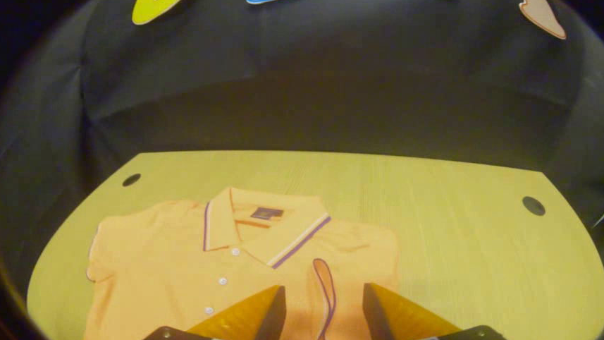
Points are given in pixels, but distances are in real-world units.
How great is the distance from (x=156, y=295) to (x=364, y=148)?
0.411 m

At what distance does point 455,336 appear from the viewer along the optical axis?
5.0cm

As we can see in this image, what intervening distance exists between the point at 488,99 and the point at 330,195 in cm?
33.5

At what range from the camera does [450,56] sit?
0.820 ft

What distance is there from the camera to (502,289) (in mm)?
133

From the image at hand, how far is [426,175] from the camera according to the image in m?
0.332

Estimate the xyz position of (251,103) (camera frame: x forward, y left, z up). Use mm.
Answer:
(391, 94, 140)

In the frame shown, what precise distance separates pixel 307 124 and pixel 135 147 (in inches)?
20.35

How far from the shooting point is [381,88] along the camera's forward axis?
32.2 centimetres

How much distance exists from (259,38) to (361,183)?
0.320 metres

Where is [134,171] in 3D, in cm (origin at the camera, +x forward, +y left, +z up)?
(46.3, 43.7, 1.3)

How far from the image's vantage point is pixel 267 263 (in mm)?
214

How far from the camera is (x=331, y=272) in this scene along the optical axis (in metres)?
0.198

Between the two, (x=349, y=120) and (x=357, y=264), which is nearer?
(x=357, y=264)

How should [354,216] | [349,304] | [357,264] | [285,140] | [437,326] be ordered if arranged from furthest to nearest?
1. [285,140]
2. [354,216]
3. [357,264]
4. [349,304]
5. [437,326]

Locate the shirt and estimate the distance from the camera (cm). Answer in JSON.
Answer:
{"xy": [189, 274], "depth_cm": 20.5}

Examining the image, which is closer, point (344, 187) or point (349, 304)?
point (349, 304)

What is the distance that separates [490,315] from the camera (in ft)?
0.372
